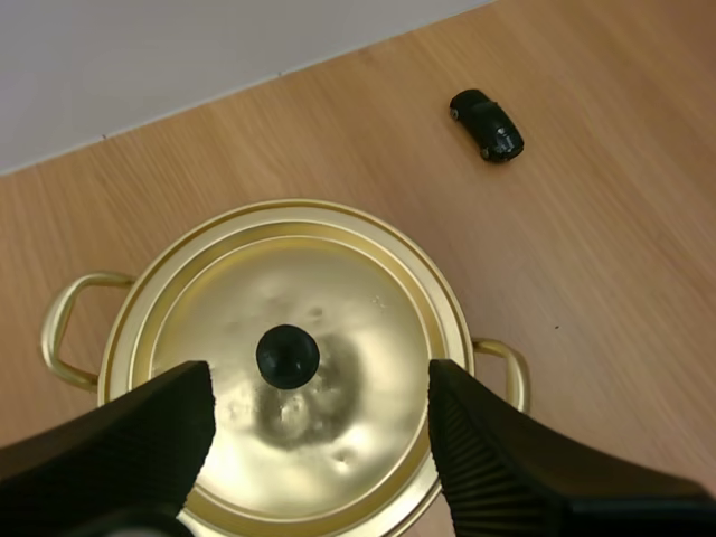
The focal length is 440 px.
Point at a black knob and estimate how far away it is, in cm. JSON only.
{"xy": [288, 356], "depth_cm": 17.6}
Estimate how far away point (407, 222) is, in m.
0.31
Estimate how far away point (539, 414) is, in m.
0.27
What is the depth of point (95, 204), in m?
0.30
